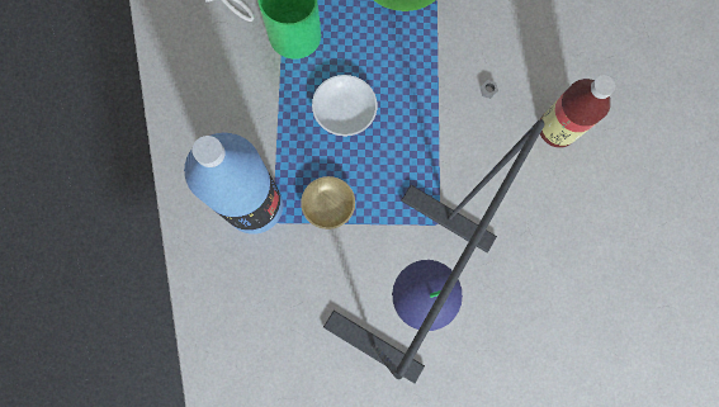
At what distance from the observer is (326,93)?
0.958 metres

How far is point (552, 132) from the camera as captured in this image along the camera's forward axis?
91.7 centimetres

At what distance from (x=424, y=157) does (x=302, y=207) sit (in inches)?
8.34

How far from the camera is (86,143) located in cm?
168.0

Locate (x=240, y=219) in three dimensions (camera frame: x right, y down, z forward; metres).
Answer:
(-0.156, 0.021, 0.794)

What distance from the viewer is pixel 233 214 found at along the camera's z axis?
756 millimetres

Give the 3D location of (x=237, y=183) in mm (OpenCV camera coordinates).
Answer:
(-136, -23, 676)

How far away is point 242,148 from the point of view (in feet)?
2.238

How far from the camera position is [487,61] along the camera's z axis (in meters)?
0.985

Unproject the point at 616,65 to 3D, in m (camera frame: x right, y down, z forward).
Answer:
(0.450, -0.242, 0.988)

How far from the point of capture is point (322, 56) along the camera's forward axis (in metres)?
0.980

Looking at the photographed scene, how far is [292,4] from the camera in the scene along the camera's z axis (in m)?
0.968

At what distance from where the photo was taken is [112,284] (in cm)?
160.8
